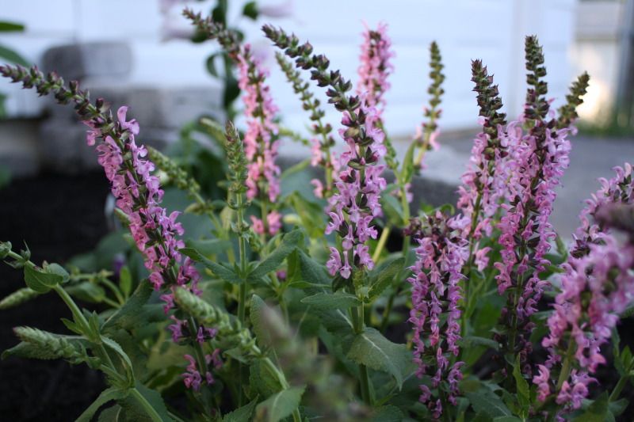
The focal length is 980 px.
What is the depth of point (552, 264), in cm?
89.6
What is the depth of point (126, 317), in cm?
82.4
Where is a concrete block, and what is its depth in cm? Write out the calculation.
Location: (89, 60)
Endpoints: (42, 61), (131, 60)
Size in pixels = sqrt((131 - 42)^2 + (61 - 60)^2) = 89 px
Physical size ≈ 21.1 cm
Depth = focal length * physical size / size in pixels = 980 * 21.1 / 89 = 232.3 cm
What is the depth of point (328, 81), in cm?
72.7
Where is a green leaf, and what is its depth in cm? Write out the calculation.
Location: (381, 355)
Endpoints: (353, 340), (411, 370)
Size in pixels = sqrt((411 - 353)^2 + (370 - 340)^2) = 65 px
Physical size ≈ 5.1 cm
Depth = focal length * physical size / size in pixels = 980 * 5.1 / 65 = 76.9 cm
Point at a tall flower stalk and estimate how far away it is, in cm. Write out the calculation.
Location: (351, 177)
Endpoints: (310, 44), (370, 399)
Size in pixels = sqrt((370 - 310)^2 + (399 - 44)^2) = 360 px
Physical size ≈ 27.5 cm
Depth = focal length * physical size / size in pixels = 980 * 27.5 / 360 = 74.9 cm
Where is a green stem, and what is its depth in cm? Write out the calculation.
Location: (361, 367)
Endpoints: (357, 307), (368, 405)
Size in pixels = sqrt((368 - 357)^2 + (405 - 307)^2) = 99 px
Physical size ≈ 8.2 cm
Depth = focal length * physical size / size in pixels = 980 * 8.2 / 99 = 81.2 cm
